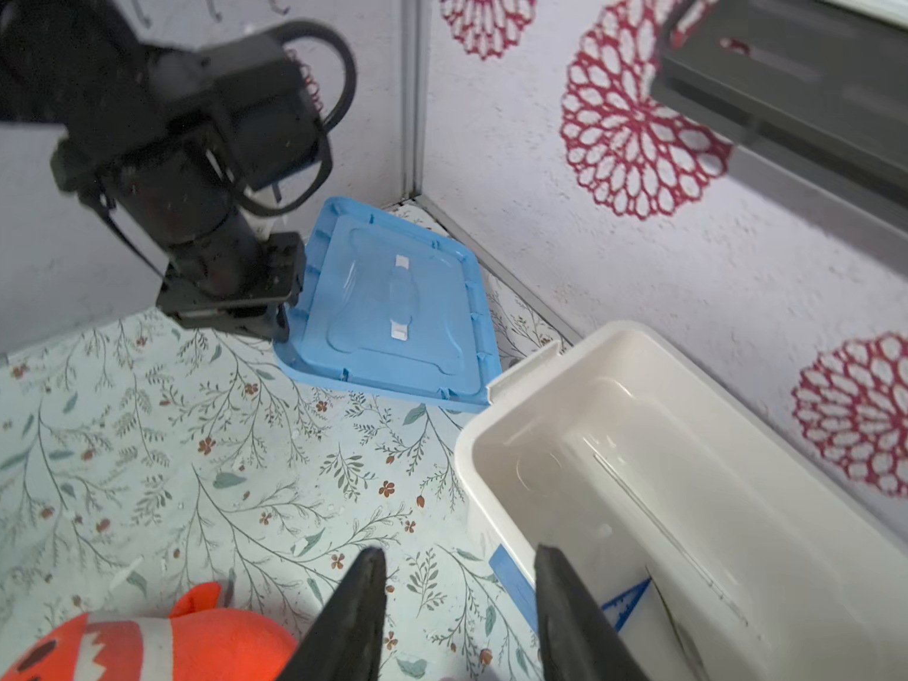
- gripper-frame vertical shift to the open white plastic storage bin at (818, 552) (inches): 8 down
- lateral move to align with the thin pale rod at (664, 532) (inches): 9 right
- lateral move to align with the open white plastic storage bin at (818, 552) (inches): 12 right
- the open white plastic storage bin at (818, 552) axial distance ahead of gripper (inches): 6
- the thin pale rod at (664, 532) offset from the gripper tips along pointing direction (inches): 9
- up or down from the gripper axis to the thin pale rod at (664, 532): down
